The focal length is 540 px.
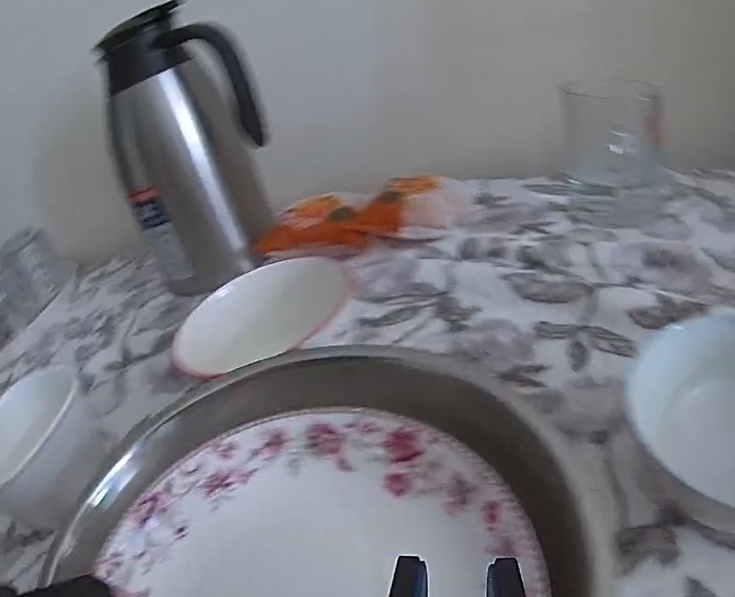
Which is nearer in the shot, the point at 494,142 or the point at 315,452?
the point at 315,452

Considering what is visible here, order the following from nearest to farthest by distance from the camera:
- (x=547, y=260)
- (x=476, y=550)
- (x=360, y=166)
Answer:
1. (x=476, y=550)
2. (x=547, y=260)
3. (x=360, y=166)

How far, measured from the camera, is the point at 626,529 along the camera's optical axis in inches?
7.66

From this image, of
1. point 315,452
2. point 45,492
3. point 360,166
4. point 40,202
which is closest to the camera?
point 315,452

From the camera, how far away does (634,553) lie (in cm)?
18.4

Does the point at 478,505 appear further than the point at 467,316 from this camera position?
No

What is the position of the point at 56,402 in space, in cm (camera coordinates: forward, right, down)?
(35.2, -23.5, 6.2)

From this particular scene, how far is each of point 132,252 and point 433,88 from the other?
445 mm

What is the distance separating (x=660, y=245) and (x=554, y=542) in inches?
11.15

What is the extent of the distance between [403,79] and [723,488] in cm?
49.5

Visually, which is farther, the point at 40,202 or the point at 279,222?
the point at 40,202

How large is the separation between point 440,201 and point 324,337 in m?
0.210

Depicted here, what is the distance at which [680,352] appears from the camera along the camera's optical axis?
21.6cm

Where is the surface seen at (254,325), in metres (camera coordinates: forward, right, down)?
(0.368, -0.078, 0.017)

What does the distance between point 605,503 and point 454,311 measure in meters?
0.179

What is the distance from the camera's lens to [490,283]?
368mm

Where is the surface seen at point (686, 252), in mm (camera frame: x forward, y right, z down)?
(347, 229, -45)

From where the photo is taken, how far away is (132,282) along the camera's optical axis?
23.64 inches

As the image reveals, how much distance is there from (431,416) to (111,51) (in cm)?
42.8

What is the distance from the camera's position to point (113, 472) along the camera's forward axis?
23.1 centimetres

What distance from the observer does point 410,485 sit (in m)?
0.209

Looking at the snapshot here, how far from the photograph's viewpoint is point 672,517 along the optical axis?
0.628ft

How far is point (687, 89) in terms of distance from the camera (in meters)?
0.479
